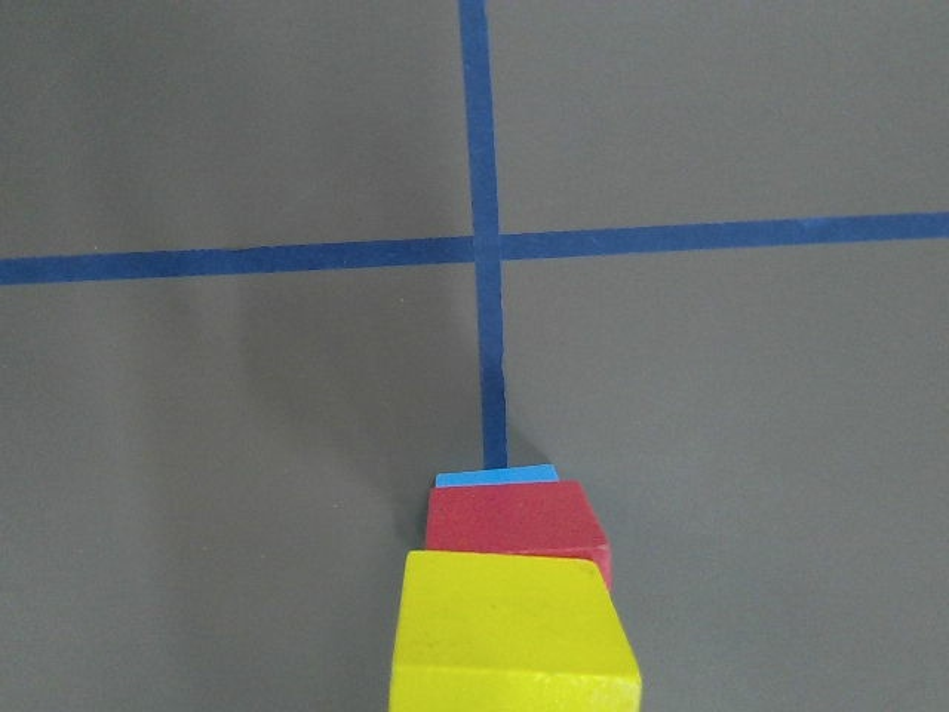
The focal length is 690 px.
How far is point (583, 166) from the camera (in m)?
0.267
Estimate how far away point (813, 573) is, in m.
0.288
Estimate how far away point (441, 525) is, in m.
0.223
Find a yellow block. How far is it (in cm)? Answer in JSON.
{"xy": [501, 634], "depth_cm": 15.9}
